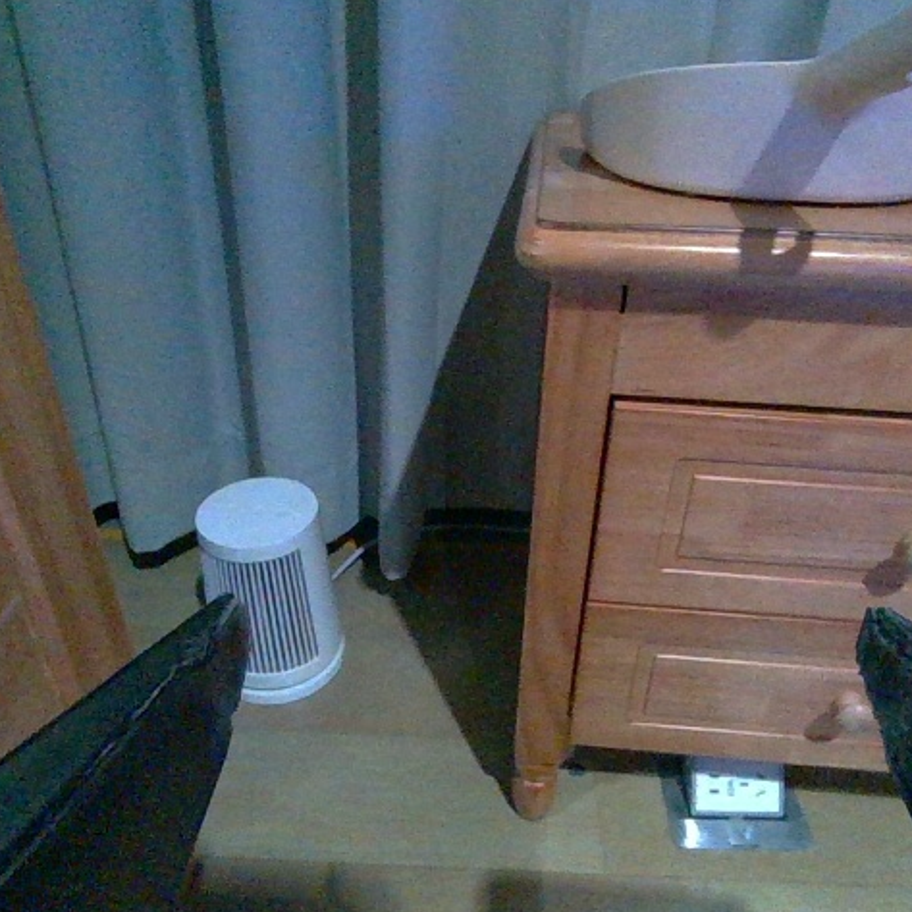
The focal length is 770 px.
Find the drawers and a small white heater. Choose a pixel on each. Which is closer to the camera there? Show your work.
Drawers: pixel (831, 573), depth ≈ 44.9 cm
Small white heater: pixel (268, 589), depth ≈ 69.4 cm
Depths: 44.9 < 69.4
Closer: drawers
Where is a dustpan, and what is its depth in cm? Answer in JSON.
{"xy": [774, 130], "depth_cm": 38.1}
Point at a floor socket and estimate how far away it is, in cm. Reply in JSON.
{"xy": [735, 795], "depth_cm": 62.6}
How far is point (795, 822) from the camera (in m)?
0.639
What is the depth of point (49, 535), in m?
0.397
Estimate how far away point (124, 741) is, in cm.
7.3
